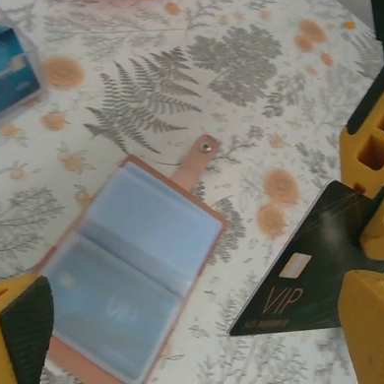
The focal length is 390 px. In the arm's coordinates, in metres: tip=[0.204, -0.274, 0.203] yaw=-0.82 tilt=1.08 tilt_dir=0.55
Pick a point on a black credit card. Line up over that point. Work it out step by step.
Black credit card: at (309, 279)
Where the gripper would land: (94, 364)
Gap right in the image ~ 0.043 m
Gap up in the image ~ 0.011 m
Image right, in the arm's axes = (cos(yaw), sin(yaw)) = (cos(-0.82), sin(-0.82)) = (0.682, -0.731)
Image up, in the arm's axes = (-sin(yaw), cos(yaw)) = (0.731, 0.682)
Move = gap right * image right + gap up * image up = 0.043 * (0.682, -0.731) + 0.011 * (0.731, 0.682) = (0.037, -0.024) m
Goal = tip + move = (0.204, -0.274) + (0.037, -0.024) = (0.241, -0.298) m
Distance to move = sqrt(0.037**2 + (-0.024)**2) = 0.044 m
Already lined up (within 0.02 m)? 0.044 >= 0.02, so no
